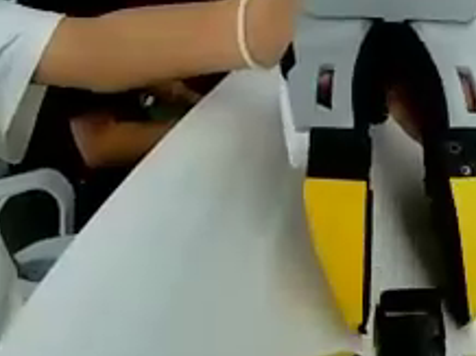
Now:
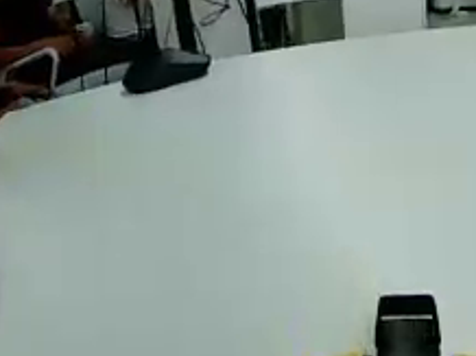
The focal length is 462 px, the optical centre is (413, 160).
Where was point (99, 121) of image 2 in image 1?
hidden
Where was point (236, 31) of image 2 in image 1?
hidden
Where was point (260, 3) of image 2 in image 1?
out of view
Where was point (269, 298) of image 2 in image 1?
out of view
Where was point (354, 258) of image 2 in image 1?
out of view
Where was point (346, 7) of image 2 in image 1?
out of view
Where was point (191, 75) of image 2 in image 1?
out of view
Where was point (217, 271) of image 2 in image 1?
out of view
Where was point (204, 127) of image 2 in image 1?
out of view
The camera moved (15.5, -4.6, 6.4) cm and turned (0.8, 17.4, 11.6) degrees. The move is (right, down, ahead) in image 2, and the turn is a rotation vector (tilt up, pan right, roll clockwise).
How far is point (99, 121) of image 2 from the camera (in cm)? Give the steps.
Match in image 1: hidden, so can't triangulate
Depth ≈ 35.0 cm
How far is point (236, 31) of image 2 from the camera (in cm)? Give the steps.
Match in image 1: hidden, so can't triangulate
Depth ≈ 174.9 cm
